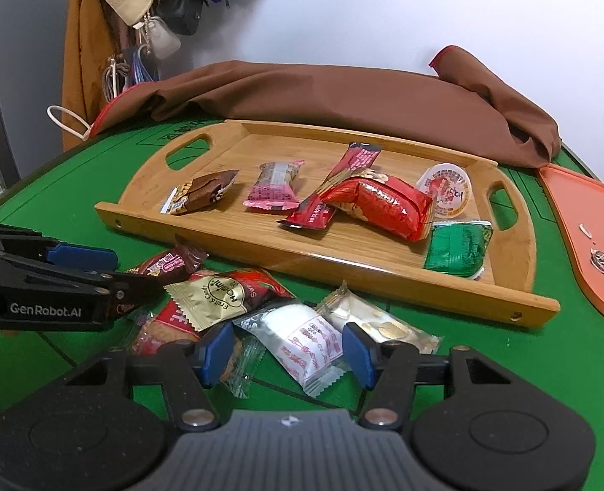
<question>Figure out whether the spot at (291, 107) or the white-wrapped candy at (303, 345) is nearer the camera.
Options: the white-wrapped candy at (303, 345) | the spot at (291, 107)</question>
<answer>the white-wrapped candy at (303, 345)</answer>
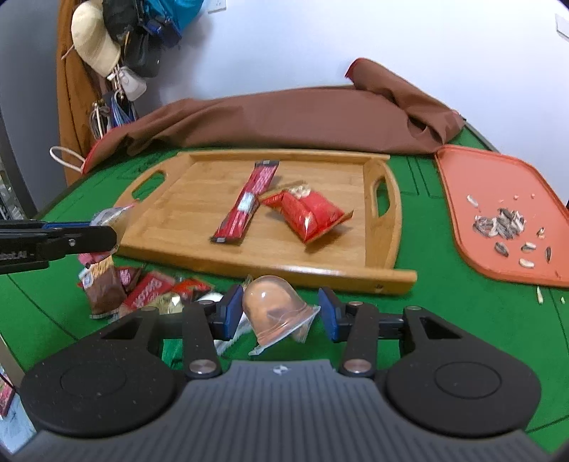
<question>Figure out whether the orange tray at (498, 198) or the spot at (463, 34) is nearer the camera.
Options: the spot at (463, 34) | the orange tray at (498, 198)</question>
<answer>the orange tray at (498, 198)</answer>
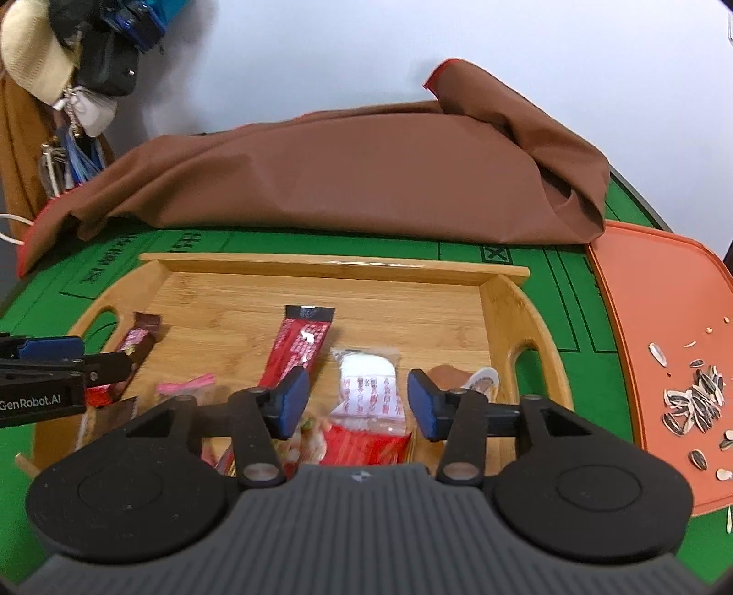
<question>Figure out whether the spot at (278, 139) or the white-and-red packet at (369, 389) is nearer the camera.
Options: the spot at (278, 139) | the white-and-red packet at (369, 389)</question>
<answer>the white-and-red packet at (369, 389)</answer>
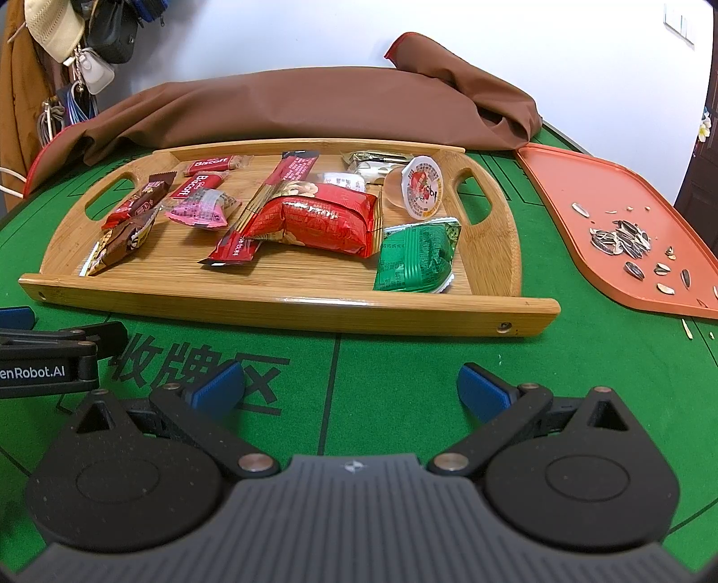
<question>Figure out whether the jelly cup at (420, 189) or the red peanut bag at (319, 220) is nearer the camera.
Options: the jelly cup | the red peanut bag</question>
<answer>the red peanut bag</answer>
